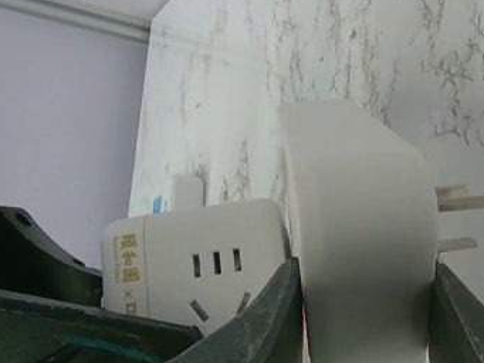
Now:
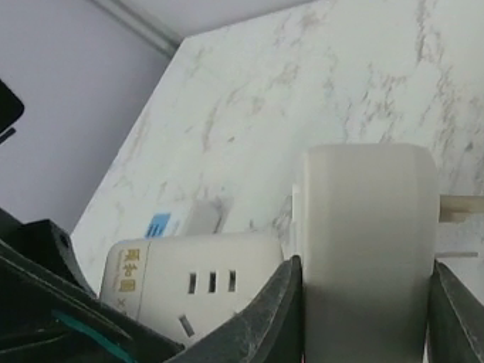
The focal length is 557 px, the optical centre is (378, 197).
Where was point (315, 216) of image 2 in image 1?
moved
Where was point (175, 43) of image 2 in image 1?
[147, 28]
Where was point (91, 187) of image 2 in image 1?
[129, 188]
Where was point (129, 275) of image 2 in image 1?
moved
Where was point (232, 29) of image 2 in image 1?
out of view
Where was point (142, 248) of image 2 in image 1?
moved
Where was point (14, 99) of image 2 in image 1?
moved
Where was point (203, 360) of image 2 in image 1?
on the gripper
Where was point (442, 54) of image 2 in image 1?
out of view
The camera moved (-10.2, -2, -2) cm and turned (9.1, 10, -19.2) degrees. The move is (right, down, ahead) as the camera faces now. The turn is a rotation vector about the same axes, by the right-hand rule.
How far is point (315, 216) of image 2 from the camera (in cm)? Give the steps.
Match in image 1: it moved, so can't triangulate
Depth by eye ≈ 12.2 cm
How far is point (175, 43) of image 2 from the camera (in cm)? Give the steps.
Match in image 1: (147, 28)
Lens distortion: small
Without the rotation = (147, 28) rotated by (-9.1, -10, 19.2) degrees = (98, 26)
Disparity in x = 98 − 175 = -77 px
Pixels from centre = 98 − 378 = -280 px
Depth = (focal length × move right − pixels from centre × move ahead) / disparity = (557 × (-10.2) − (-280) × (-2)) / (-77) = (-5681.4 − 560) / (-77) = -6241.4 / (-77) = 81.1 cm
